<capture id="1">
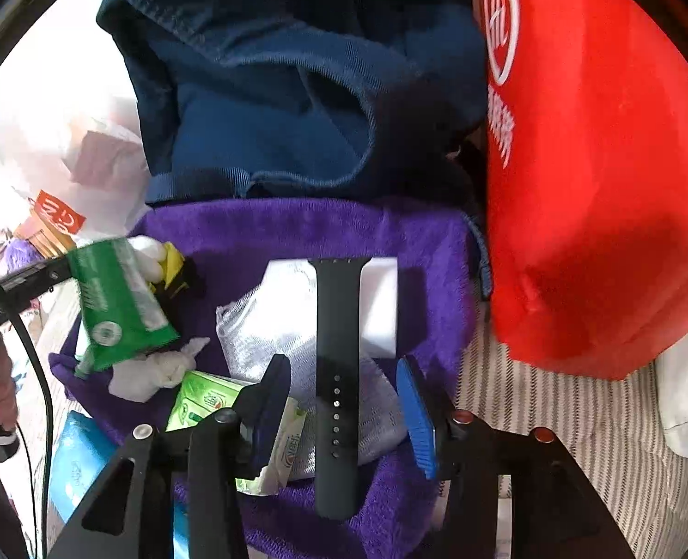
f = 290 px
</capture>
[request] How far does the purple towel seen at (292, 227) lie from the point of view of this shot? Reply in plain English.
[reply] The camera is 0.209 metres from the purple towel seen at (292, 227).
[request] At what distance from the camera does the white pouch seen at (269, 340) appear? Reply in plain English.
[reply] The camera is 0.143 metres from the white pouch seen at (269, 340).
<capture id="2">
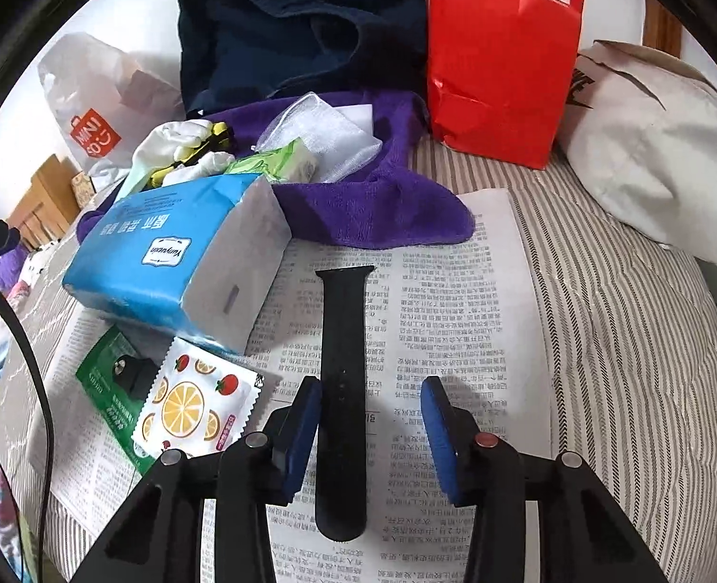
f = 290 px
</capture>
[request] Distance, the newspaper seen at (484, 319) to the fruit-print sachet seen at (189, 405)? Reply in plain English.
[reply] Approximately 0.153 metres.
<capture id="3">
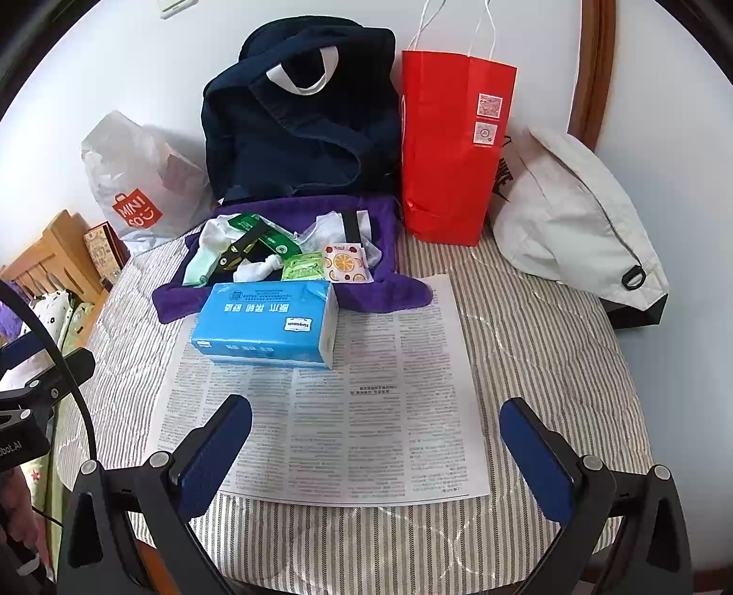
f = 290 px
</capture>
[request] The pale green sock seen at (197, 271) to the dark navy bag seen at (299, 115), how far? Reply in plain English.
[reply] They're about 0.290 metres apart.
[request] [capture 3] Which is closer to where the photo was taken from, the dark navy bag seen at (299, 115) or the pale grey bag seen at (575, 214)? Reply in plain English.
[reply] The closer one is the pale grey bag.
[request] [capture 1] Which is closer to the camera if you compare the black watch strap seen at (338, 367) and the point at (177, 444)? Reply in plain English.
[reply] That would be the point at (177, 444).
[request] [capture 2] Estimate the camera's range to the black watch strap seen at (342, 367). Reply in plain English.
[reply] Approximately 0.132 metres.
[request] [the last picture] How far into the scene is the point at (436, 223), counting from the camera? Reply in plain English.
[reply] Roughly 0.400 metres.
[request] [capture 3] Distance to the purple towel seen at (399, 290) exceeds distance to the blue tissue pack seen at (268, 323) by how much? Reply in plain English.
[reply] About 0.058 metres.
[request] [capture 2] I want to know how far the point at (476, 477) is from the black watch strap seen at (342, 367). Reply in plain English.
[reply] Straight line: 0.081 metres.
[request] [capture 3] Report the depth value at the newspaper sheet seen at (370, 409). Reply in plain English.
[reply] I'd say 0.278 metres.
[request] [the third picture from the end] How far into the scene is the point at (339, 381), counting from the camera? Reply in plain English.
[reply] Close to 0.119 metres.
